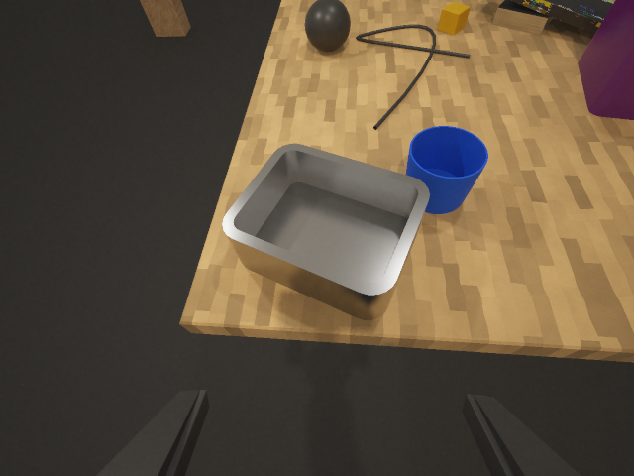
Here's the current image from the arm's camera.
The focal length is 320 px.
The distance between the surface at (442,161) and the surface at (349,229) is 127 mm.
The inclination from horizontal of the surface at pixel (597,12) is 9°.
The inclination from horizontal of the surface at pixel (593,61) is 90°.
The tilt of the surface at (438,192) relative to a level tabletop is 86°.
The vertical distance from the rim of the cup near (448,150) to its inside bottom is 51 mm.
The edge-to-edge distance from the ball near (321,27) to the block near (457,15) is 141 mm.
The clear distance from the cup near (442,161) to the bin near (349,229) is 11 mm.
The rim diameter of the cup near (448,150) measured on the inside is 64 mm.
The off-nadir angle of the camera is 33°.
